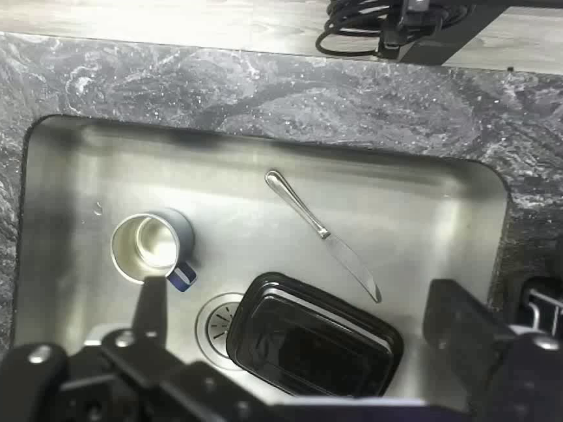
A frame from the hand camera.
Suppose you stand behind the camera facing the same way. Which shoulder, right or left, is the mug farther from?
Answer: right
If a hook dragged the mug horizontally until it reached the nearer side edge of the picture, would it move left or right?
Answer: left
